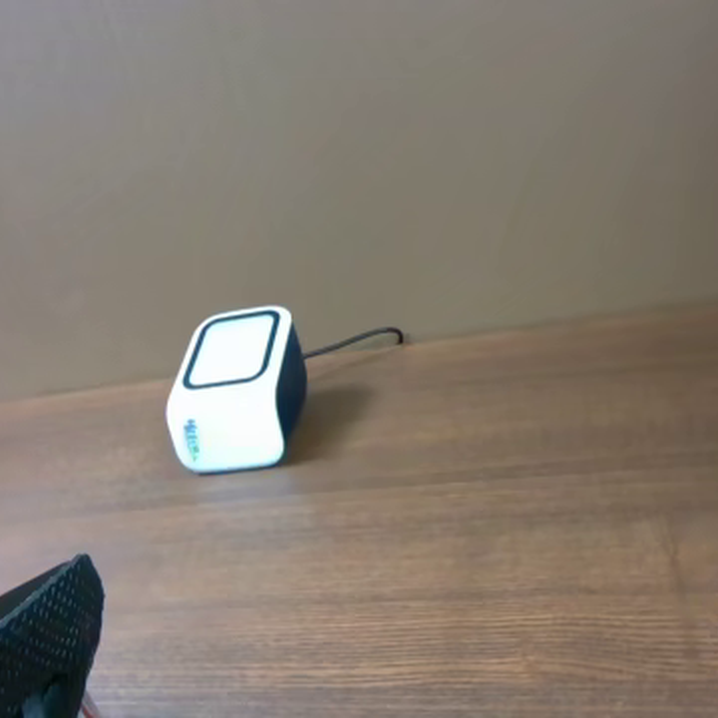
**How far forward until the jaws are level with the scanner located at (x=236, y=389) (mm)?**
358 mm.

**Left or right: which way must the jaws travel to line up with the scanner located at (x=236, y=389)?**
Left.

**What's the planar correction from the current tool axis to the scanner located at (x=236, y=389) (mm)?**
135 mm to the left, 153 mm down.

